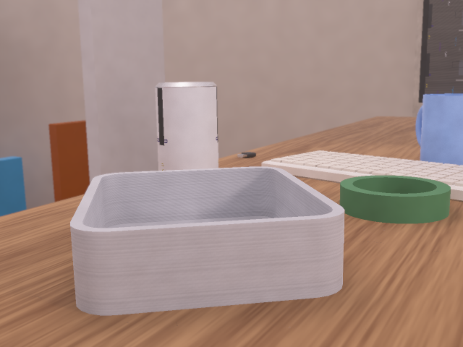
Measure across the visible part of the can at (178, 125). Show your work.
Physical size ≈ 6.3 cm
Opposite edges: (157, 126), (217, 124)
Apparent size = sqrt((217 - 157)^2 + (126 - 124)^2) = 60 px
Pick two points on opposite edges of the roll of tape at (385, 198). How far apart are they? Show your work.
Physical size ≈ 9.5 cm
Opposite edges: (340, 196), (449, 202)
Apparent size = sqrt((449 - 340)^2 + (202 - 196)^2) = 109 px
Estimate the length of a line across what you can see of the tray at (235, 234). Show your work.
Physical size ≈ 15.4 cm
Opposite edges: (71, 247), (343, 226)
Apparent size = sqrt((343 - 71)^2 + (247 - 226)^2) = 273 px
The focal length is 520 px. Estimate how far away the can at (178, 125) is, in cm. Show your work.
Depth = focal length * physical size / apparent size = 520 * 6.3 / 60 = 54.6 cm
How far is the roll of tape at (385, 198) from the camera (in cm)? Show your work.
Depth = focal length * physical size / apparent size = 520 * 9.5 / 109 = 45.3 cm
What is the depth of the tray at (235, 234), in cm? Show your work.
Depth = focal length * physical size / apparent size = 520 * 15.4 / 273 = 29.3 cm
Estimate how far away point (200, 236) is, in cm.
28.0
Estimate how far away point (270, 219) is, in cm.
29.0
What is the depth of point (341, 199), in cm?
48.7
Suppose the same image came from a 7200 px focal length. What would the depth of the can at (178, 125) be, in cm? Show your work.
Depth = focal length * physical size / apparent size = 7200 * 6.3 / 60 = 756.0 cm
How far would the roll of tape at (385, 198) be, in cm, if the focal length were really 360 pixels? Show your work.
Depth = focal length * physical size / apparent size = 360 * 9.5 / 109 = 31.4 cm
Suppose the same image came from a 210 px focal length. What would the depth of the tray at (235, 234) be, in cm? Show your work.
Depth = focal length * physical size / apparent size = 210 * 15.4 / 273 = 11.8 cm
